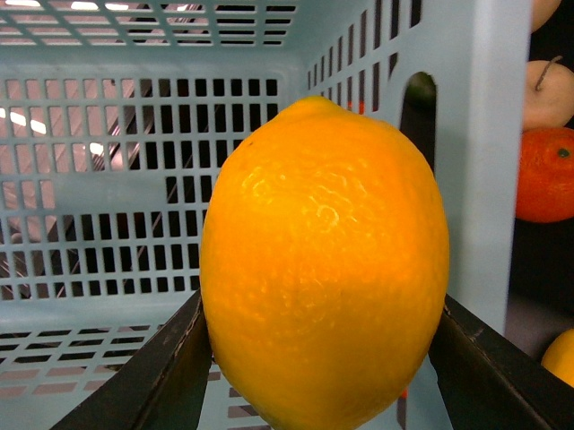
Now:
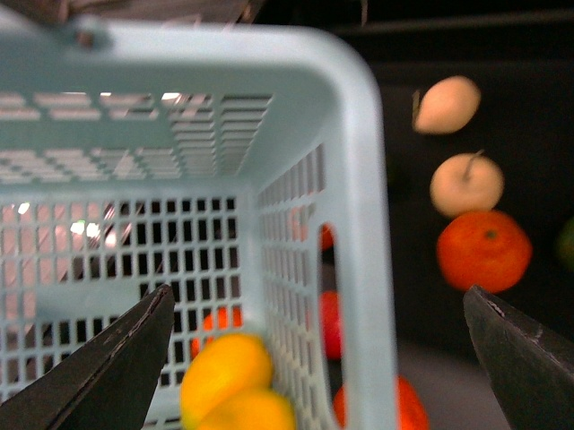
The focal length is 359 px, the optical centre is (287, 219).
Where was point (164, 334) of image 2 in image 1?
on the gripper
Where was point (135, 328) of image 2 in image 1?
on the gripper
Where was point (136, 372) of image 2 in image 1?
on the gripper
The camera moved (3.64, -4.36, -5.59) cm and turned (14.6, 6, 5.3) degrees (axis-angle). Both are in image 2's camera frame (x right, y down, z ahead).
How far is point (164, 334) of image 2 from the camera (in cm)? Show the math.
Match in image 1: it moves with the camera, so can't triangulate
Depth by eye ≈ 9.3 cm
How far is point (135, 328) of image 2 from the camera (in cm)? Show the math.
Match in image 1: it moves with the camera, so can't triangulate
Depth by eye ≈ 8.0 cm
